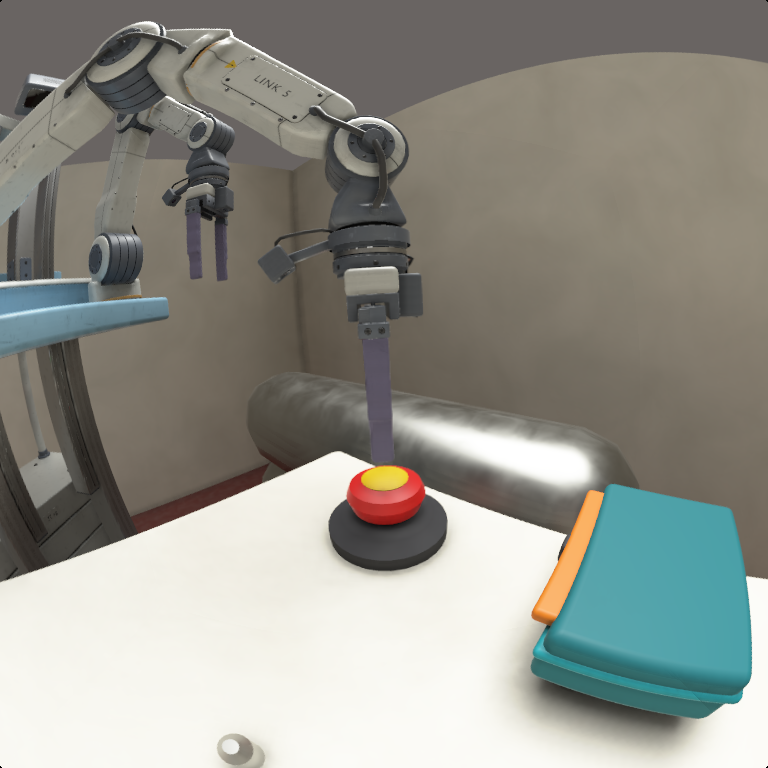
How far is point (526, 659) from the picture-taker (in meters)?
0.150

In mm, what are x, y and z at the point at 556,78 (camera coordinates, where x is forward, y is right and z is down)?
(664, 603, -1069)

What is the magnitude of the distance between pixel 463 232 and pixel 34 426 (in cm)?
165.4

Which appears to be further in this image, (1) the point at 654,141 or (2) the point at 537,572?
(1) the point at 654,141

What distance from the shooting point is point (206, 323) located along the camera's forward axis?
5.059 ft

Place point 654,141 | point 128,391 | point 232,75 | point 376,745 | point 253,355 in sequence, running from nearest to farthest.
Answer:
point 376,745 < point 232,75 < point 654,141 < point 128,391 < point 253,355

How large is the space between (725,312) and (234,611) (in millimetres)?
1241

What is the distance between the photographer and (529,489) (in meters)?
0.338

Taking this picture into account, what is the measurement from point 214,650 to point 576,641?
237 mm

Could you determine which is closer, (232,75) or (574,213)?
(232,75)

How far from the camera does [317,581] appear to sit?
24.3 cm

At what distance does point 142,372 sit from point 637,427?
209.7 cm

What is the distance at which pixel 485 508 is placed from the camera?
36.0 centimetres

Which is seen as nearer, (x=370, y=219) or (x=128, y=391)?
(x=370, y=219)

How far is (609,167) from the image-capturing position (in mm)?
690

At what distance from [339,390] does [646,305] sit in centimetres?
92.7

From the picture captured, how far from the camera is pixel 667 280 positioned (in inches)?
26.68

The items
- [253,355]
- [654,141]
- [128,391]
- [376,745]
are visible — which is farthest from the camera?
[253,355]

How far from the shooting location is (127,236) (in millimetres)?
473

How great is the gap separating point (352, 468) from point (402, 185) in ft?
4.174

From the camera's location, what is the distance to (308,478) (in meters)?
0.418

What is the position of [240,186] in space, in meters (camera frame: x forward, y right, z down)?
(1.510, -0.824, -1.134)

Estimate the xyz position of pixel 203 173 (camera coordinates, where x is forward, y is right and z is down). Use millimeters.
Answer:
(373, -276, -322)
